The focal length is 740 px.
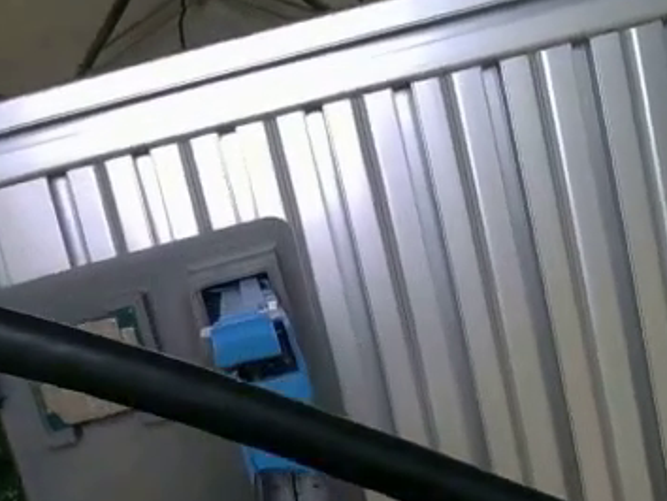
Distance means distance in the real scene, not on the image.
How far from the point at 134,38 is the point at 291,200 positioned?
2.718ft

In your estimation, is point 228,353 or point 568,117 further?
point 568,117

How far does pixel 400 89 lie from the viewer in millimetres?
347

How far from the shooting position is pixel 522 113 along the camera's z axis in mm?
350

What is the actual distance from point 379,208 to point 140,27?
2.766 feet

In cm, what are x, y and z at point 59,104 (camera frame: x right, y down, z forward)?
(-12.4, -6.6, 32.6)

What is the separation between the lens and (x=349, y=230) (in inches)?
13.56

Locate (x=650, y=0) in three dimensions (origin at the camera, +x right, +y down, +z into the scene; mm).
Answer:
(138, -109, 353)

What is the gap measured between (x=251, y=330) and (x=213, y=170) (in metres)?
0.173

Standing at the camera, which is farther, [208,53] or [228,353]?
[208,53]

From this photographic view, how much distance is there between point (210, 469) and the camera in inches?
13.21

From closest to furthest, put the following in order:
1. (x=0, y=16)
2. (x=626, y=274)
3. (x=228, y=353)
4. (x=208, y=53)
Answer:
1. (x=228, y=353)
2. (x=208, y=53)
3. (x=626, y=274)
4. (x=0, y=16)

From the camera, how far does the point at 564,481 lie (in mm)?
363

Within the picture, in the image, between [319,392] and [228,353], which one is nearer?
[228,353]

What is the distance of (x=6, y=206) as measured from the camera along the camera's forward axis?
1.071ft

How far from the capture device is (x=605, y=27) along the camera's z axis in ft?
1.152

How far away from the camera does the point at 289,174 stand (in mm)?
340

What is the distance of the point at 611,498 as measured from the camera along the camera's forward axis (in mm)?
366

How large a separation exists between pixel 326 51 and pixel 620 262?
165 millimetres

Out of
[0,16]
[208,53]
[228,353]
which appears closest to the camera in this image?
[228,353]

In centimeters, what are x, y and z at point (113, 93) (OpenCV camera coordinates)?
(-9.9, -7.1, 32.9)

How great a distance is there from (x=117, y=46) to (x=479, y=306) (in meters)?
0.874
